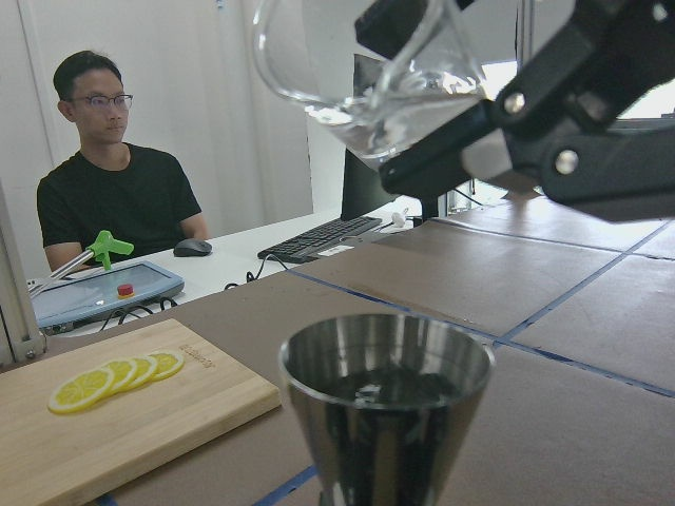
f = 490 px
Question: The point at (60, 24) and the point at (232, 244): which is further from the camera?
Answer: point at (60, 24)

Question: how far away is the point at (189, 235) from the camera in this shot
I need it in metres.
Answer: 1.67

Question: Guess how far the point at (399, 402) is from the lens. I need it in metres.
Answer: 0.14

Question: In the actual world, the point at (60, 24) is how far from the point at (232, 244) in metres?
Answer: 1.56

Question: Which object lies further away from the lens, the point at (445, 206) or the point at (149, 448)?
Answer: point at (445, 206)

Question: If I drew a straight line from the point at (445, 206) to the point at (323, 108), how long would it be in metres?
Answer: 1.12

